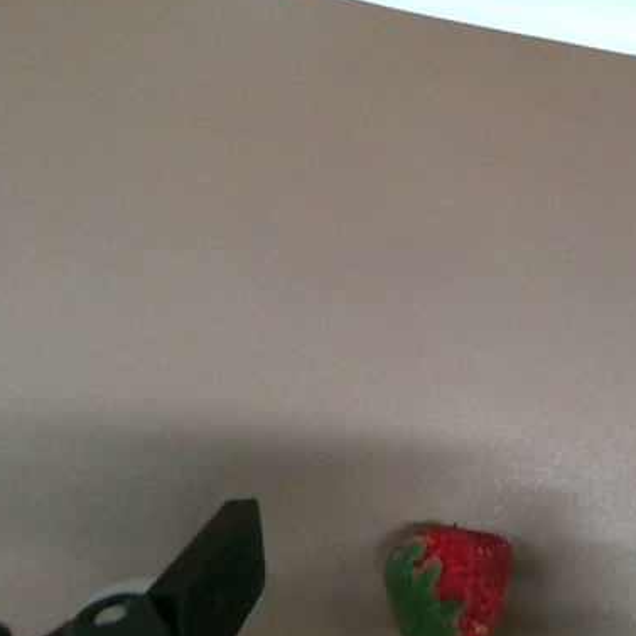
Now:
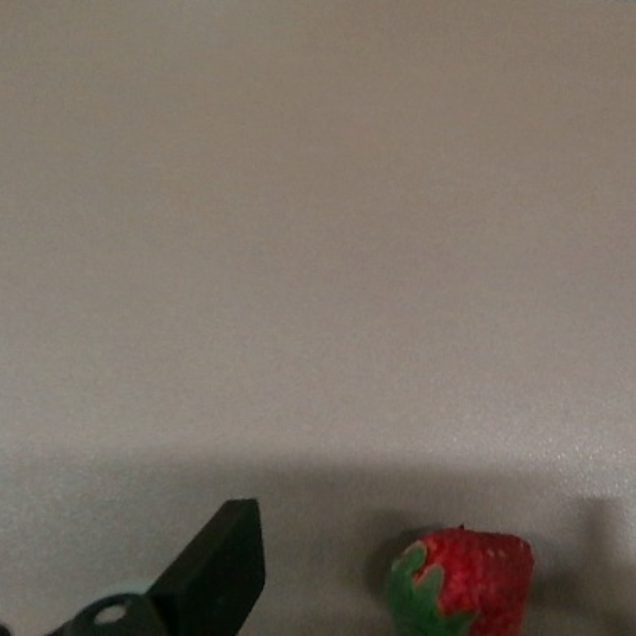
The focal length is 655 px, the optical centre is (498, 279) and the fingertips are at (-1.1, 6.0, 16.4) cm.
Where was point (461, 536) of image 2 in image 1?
[456, 534]
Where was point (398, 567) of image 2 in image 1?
[399, 557]
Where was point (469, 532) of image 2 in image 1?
[462, 530]
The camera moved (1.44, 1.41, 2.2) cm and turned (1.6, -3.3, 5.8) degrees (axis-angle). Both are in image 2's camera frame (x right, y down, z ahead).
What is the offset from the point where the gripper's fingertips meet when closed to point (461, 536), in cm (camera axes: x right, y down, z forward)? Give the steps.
Match in image 1: (456, 534)
Lens distortion: small
With the camera's turn undone = (456, 534) rotated by (-1.6, 3.3, -5.8) degrees = (521, 556)
Shift in x = 521 - 461 = 60 px
Pixels from centre = 521 - 498 = 23 px
Depth = (focal length * move right - pixels from centre * move ahead) / shift = (655 * 1.44 - 23 * 2.2) / 60 = (943.2 - 50.6) / 60 = 892.6 / 60 = 14.9 cm
Right of the camera = (x - centre x) * depth / focal length = (461 - 498) * 14.9 / 655 = -0.8 cm
Down from the camera = (y - centre y) * depth / focal length = (536 - 279) * 14.9 / 655 = 5.8 cm
Offset = (right, down, depth) - fingertips = (-0.8, 5.8, 14.9) - (-1.1, 6.0, 16.4) = (0.3, -0.2, -1.5) cm
If I closed now, would that point be between the fingertips? yes
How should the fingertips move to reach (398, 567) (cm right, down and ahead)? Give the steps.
Match in image 1: (399, 557)
Lens distortion: small
With the camera's turn undone = (399, 557) rotated by (-1.6, 3.3, -5.8) degrees = (466, 584)
Shift in x = 466 - 398 = 68 px
Pixels from centre = 466 - 498 = -32 px
Depth = (focal length * move right - pixels from centre * move ahead) / shift = (655 * 1.44 - (-32) * 2.2) / 68 = (943.2 - (-70.4)) / 68 = 1013.6 / 68 = 14.9 cm
Right of the camera = (x - centre x) * depth / focal length = (398 - 498) * 14.9 / 655 = -2.3 cm
Down from the camera = (y - centre y) * depth / focal length = (567 - 279) * 14.9 / 655 = 6.6 cm
Offset = (right, down, depth) - fingertips = (-2.3, 6.6, 14.9) - (-1.1, 6.0, 16.4) = (-1.2, 0.6, -1.5) cm
If I closed now, would that point be between the fingertips? yes
